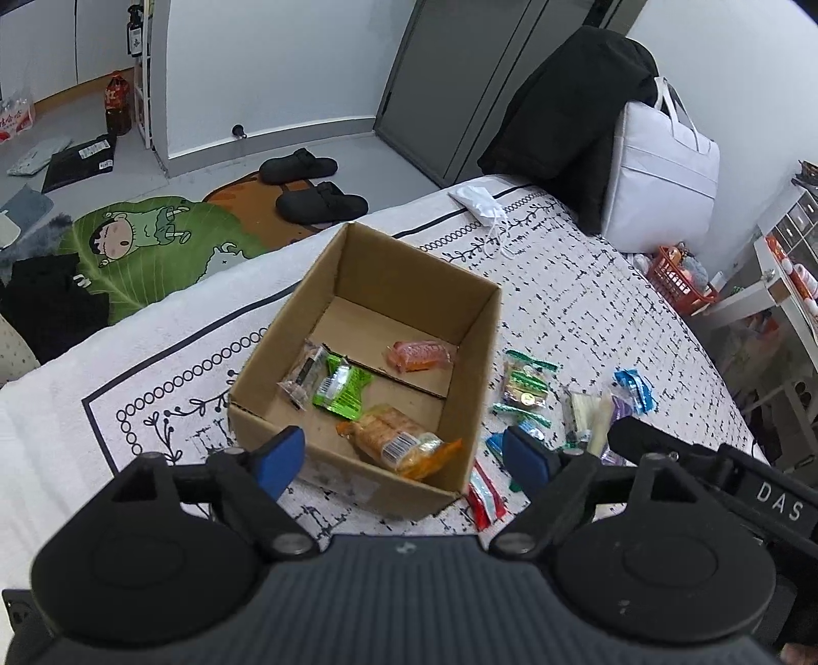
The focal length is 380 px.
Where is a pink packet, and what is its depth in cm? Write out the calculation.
Pixel: (419, 354)
Edge pixels: (386, 359), (450, 351)
Span in the image = sqrt((450 - 386)^2 + (359 - 351)^2) = 64 px
Actual span: about 6.2 cm
Distance from the camera = focal length * actual span / span in the image = 380 * 6.2 / 64 = 36.8 cm
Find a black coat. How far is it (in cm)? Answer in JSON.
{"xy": [562, 117], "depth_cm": 51.8}
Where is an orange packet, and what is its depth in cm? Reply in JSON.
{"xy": [400, 440], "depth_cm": 24.6}
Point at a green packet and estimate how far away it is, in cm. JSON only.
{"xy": [339, 385], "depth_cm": 29.9}
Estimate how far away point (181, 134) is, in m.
0.93
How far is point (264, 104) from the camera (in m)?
1.06
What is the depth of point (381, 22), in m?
1.03
